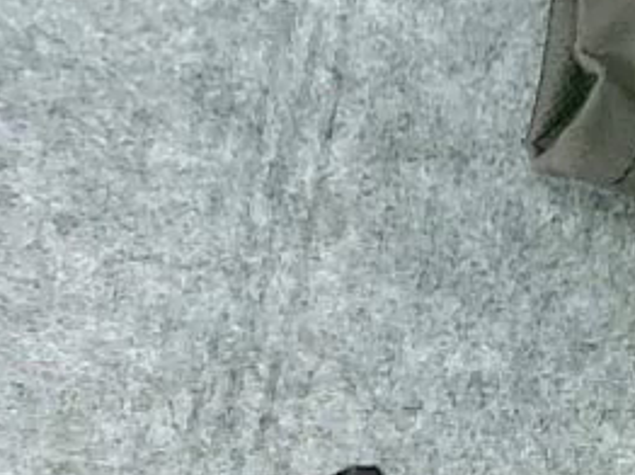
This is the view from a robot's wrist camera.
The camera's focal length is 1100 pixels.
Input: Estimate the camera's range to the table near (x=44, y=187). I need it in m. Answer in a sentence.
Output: The depth of the table near (x=44, y=187) is 0.203 m.
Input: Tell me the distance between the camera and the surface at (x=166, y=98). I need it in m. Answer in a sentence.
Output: In this image, the depth of the surface at (x=166, y=98) is roughly 0.196 m.
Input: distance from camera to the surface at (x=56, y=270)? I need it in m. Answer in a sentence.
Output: From where the picture was taken, the surface at (x=56, y=270) is about 0.205 m away.
